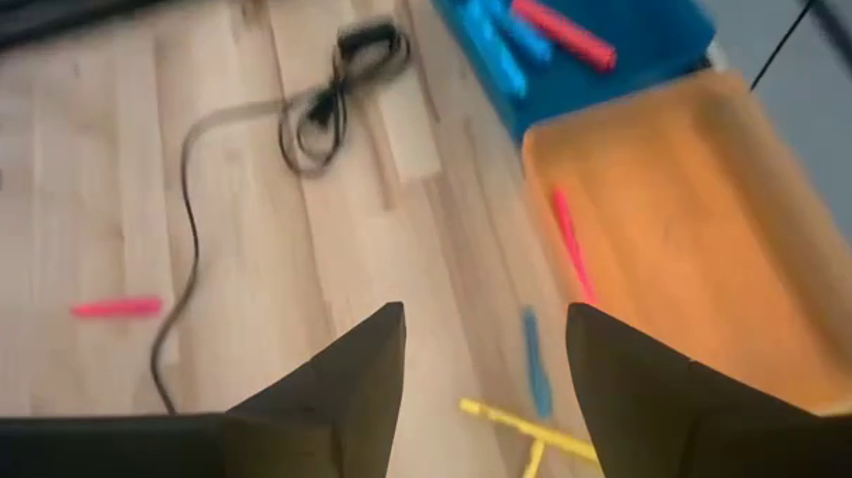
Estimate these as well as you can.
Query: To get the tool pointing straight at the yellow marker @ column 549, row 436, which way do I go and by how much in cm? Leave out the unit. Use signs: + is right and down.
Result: +7.0, +20.8
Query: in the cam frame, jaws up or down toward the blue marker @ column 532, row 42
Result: up
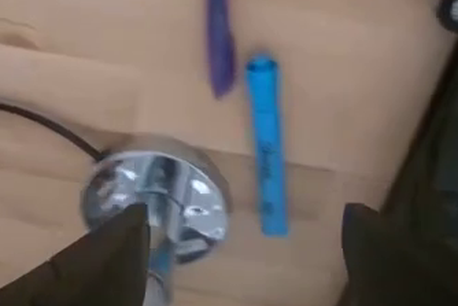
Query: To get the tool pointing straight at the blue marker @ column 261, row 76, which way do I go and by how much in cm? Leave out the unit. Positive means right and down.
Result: +1.8, -0.8
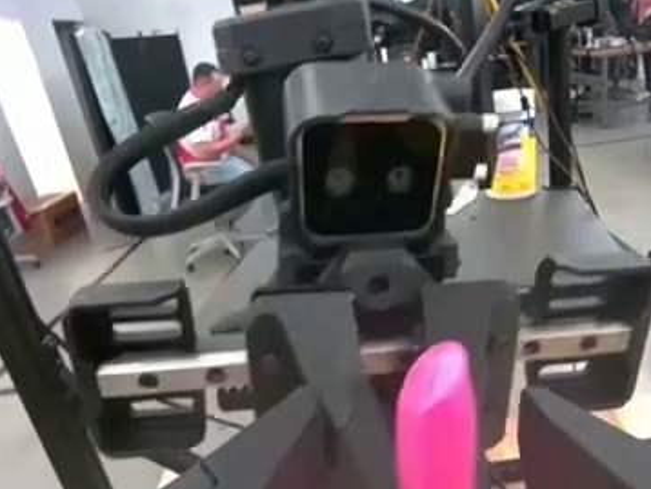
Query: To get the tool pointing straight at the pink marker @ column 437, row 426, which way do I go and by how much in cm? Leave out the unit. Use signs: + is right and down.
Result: +0.2, +0.0
